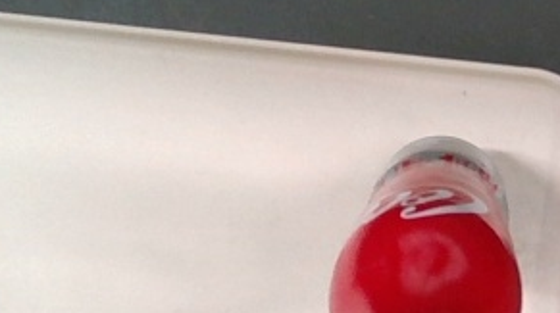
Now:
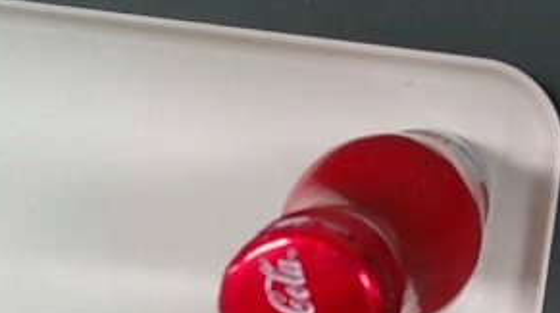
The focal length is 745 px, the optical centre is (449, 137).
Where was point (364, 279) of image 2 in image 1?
moved
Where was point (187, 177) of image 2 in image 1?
[265, 180]
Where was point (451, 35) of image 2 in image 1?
[501, 47]
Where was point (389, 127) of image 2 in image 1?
[445, 137]
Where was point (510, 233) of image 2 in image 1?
[559, 228]
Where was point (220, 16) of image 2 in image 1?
[292, 34]
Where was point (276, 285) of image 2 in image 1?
moved
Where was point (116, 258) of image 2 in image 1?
[203, 253]
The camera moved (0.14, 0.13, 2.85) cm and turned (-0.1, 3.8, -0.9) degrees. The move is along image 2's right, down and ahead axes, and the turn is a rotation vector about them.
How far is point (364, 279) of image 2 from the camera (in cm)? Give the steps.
Match in image 1: it moved, so can't triangulate
Depth ≈ 14.0 cm
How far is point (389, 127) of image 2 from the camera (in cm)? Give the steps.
Match in image 1: (445, 137)
Lens distortion: small
With the camera's turn undone = (445, 137) rotated by (0.1, -3.8, 0.9) degrees = (396, 135)
Shift in y = 135 - 127 = 8 px, too small to triangulate
Depth ≈ 30.0 cm
